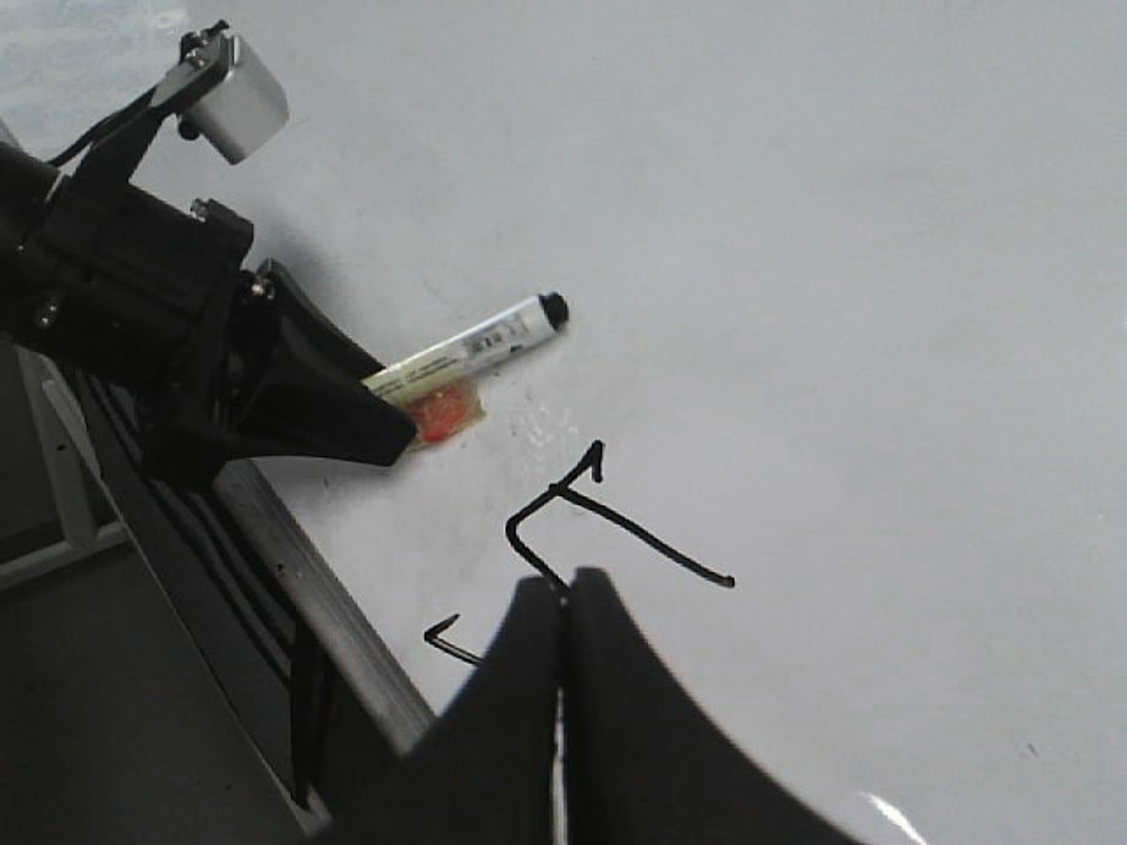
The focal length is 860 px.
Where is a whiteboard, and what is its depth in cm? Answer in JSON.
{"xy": [823, 227], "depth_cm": 31.0}
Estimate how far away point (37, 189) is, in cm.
25.9
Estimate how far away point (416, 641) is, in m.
0.331
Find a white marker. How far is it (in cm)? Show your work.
Pixel: (534, 321)
Opposite edges: (378, 396), (566, 305)
Apparent size = sqrt((566 - 378)**2 + (396 - 305)**2) = 209 px
Physical size ~ 8.2 cm
Depth = focal length * physical size / apparent size = 860 * 8.2 / 209 = 33.7 cm
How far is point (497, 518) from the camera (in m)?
0.332
